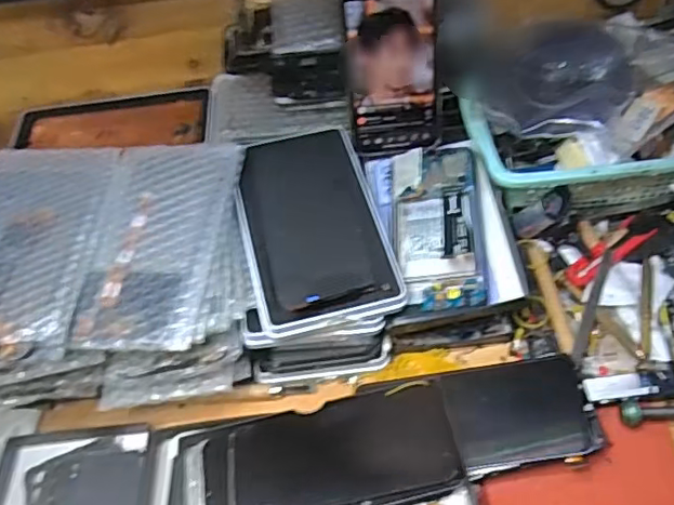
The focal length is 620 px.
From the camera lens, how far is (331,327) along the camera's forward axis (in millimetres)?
435

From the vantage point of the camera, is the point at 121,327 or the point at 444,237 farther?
the point at 444,237

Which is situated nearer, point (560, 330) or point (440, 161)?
point (560, 330)

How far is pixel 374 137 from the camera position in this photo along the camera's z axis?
0.52 meters

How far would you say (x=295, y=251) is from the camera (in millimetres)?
470

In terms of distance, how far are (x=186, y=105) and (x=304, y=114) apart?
0.402 feet

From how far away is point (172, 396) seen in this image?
0.44 metres

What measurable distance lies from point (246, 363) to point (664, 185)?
1.196 ft

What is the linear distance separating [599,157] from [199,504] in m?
0.39

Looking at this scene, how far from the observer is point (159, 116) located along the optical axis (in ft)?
1.96

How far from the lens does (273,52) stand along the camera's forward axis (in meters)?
0.49

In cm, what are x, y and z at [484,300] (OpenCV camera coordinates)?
(10.5, 3.4, 43.3)

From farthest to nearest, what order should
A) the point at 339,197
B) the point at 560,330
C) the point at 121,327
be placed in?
1. the point at 339,197
2. the point at 560,330
3. the point at 121,327

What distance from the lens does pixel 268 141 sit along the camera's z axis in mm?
514

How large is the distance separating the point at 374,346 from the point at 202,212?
0.519 ft

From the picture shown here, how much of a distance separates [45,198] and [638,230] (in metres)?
0.45

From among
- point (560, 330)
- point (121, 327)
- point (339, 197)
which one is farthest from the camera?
point (339, 197)

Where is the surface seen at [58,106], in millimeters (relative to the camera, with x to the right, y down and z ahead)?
(-259, -137, 616)

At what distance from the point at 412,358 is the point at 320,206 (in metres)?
0.14

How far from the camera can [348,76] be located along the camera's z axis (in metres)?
0.49

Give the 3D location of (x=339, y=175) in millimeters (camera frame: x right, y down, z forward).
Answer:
(3, -62, 509)

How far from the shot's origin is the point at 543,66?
0.52 metres

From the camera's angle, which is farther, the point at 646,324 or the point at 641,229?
the point at 641,229
